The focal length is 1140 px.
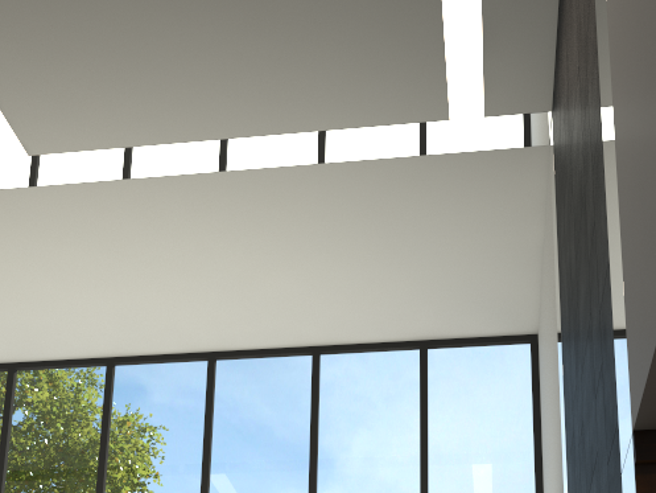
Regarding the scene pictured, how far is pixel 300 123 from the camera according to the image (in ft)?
23.3

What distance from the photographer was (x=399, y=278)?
27.9 feet

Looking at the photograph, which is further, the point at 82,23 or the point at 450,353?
the point at 450,353

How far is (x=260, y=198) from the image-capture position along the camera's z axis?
7.73 m

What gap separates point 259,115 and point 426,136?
995mm

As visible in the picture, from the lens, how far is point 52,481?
29.8 feet

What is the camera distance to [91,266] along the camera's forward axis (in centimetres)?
844

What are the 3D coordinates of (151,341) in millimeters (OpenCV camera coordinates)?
(-1432, 745, 9370)

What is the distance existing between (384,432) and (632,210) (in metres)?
5.95

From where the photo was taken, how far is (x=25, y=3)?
20.9 ft

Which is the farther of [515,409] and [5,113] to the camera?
[515,409]

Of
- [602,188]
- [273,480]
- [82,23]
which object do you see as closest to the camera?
[602,188]

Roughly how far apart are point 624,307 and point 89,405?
6822mm

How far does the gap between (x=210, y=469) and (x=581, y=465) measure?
4.64m

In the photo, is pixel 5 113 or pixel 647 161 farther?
pixel 5 113

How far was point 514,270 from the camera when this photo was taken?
8379 mm

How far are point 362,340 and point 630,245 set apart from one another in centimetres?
615

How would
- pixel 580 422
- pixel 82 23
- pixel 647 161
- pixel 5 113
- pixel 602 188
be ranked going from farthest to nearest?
pixel 5 113 → pixel 82 23 → pixel 580 422 → pixel 602 188 → pixel 647 161

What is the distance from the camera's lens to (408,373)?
30.0ft

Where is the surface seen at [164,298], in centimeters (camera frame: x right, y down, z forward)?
(-123, 38, 879)

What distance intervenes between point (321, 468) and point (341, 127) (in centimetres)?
289

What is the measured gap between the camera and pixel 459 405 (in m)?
8.94

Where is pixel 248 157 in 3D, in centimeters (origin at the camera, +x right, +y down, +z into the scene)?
(-48, -51, 738)
